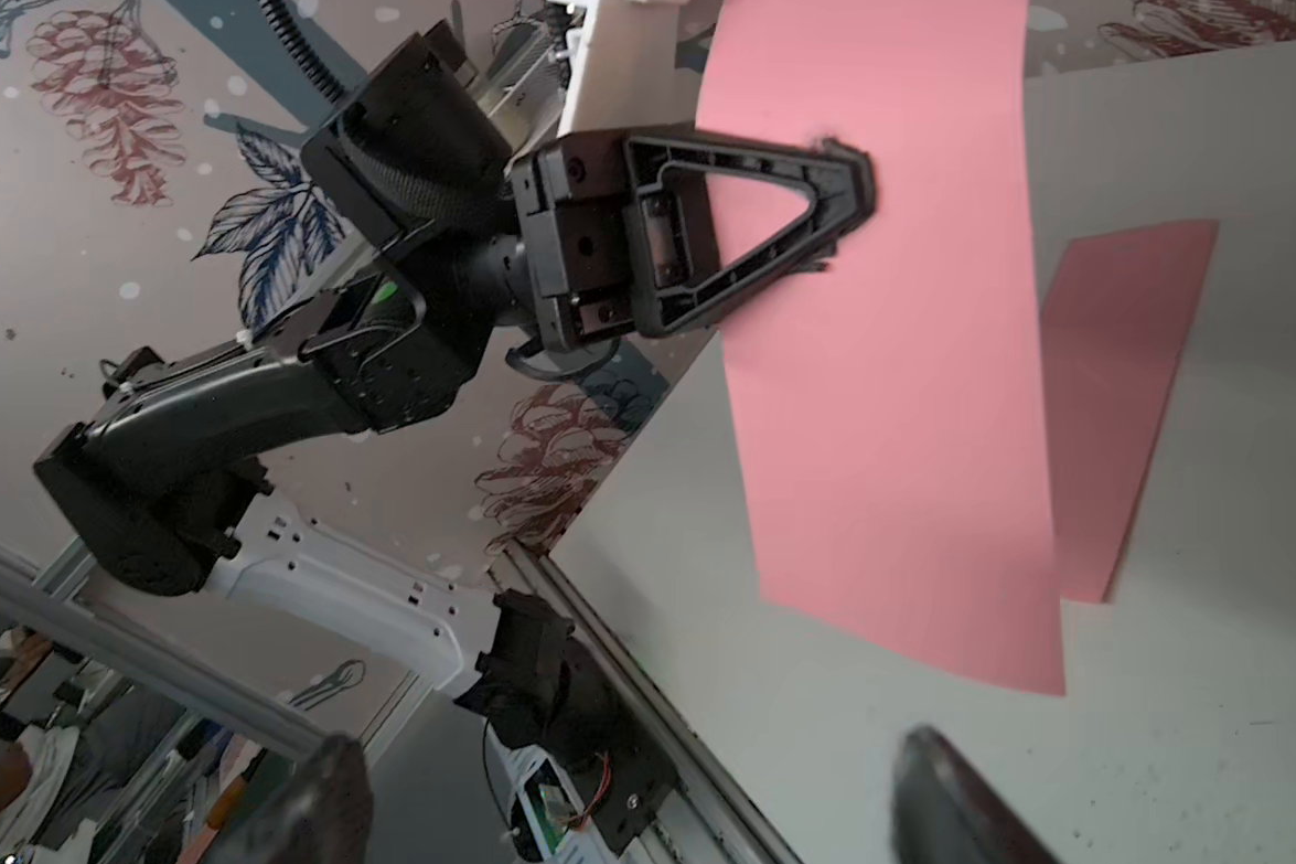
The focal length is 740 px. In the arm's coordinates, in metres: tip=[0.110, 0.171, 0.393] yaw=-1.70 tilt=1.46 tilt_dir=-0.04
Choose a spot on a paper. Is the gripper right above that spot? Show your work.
Paper: at (911, 400)
Going straight down, the gripper lands: below the picture
Gap right in the picture ≈ 0.041 m
Gap up in the picture ≈ 0.116 m
Picture right, in the arm's axes = (cos(yaw), sin(yaw)) = (cos(-1.70), sin(-1.70)) = (-0.129, -0.992)
Picture up, in the arm's axes = (-sin(yaw), cos(yaw)) = (0.992, -0.129)
Move = gap right * picture right + gap up * picture up = 0.041 * (-0.129, -0.992) + 0.116 * (0.992, -0.129) = (0.110, -0.056) m
Goal = tip + move = (0.110, 0.171) + (0.110, -0.056) = (0.220, 0.115) m
Distance to move = sqrt(0.110^2 + (-0.056)^2) = 0.123 m
Lined up (within 0.02 m)? 0.123 >= 0.02, so no
